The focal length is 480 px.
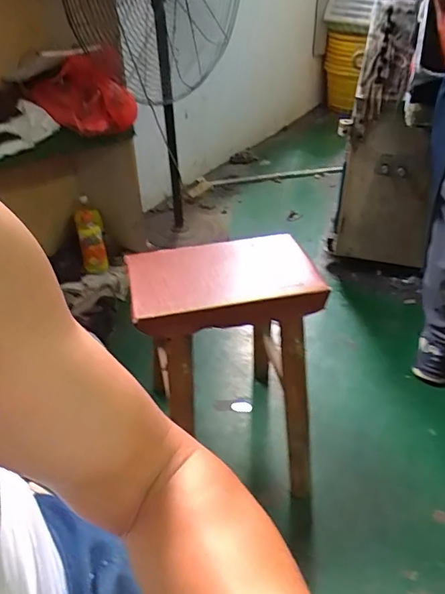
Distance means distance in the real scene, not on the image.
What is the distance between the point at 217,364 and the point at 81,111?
0.839 metres

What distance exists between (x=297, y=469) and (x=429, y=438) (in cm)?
41.3

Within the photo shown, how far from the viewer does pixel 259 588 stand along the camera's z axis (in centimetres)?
26.7

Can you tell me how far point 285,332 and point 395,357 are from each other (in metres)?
0.695

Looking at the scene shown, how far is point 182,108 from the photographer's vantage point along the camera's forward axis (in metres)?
2.367

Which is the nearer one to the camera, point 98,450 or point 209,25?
point 98,450

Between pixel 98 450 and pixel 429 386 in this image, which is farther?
pixel 429 386

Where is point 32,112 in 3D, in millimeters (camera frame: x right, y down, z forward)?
(-562, -544, 1406)

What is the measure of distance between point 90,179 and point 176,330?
109.3 cm

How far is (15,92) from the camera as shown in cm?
147.0

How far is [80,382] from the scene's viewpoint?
0.877ft

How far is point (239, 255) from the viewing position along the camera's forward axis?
1015 millimetres

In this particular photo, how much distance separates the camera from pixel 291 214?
2.377m

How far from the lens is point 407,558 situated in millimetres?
985

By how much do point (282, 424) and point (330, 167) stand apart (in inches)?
72.82

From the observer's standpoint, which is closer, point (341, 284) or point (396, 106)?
point (396, 106)

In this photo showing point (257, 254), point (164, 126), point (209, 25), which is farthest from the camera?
point (164, 126)

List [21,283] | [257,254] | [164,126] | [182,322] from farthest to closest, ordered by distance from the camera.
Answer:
[164,126], [257,254], [182,322], [21,283]

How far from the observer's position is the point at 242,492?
1.078 ft

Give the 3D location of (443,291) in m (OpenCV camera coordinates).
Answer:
(0.589, -0.013, 1.268)

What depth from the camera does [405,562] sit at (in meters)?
0.977

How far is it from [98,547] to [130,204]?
1471 millimetres

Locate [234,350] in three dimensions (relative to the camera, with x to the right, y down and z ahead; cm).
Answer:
(3.9, 17.1, 151.1)
